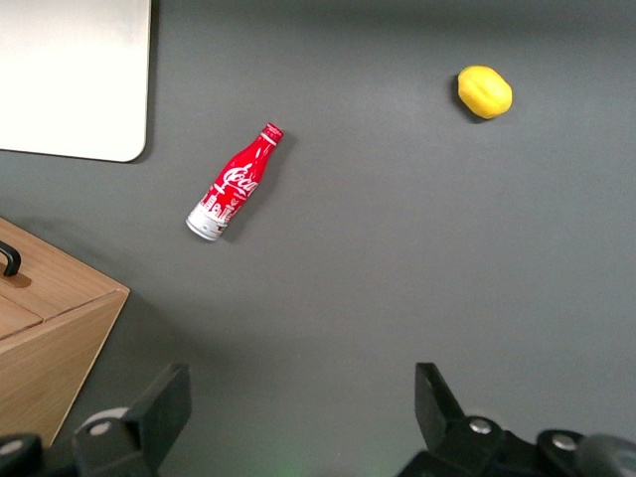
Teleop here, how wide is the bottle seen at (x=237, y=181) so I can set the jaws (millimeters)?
~50mm
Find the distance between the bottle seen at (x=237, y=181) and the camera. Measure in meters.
~0.525m
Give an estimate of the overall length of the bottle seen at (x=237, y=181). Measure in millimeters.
~187mm
